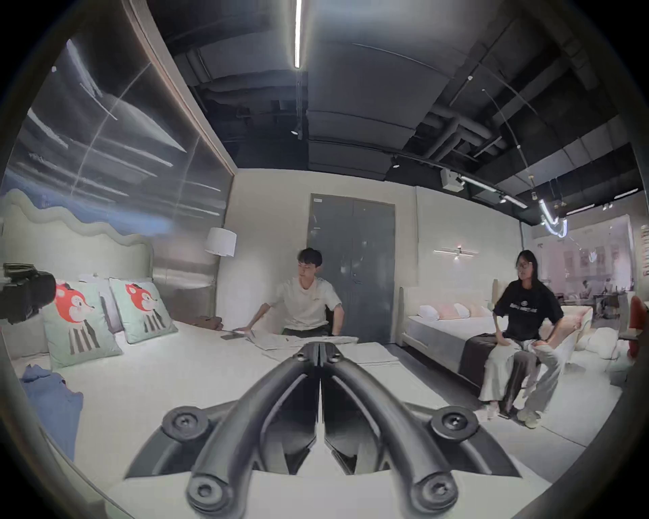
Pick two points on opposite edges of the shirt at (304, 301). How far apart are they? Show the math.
Actual size ≈ 49.8 cm
Opposite edges: (289, 280), (322, 325)
Size in the image = √((322 - 289)² + (325 - 280)²) = 56 px
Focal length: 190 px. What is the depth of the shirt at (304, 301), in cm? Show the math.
Distance = focal length × actual size / size in the image = 190 × 49.8 / 56 = 169.0 cm
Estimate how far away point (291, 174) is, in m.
3.031
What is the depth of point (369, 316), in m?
2.887
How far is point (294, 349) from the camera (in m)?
1.048
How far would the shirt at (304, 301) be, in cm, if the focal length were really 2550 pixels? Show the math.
Distance = focal length × actual size / size in the image = 2550 × 49.8 / 56 = 2267.7 cm
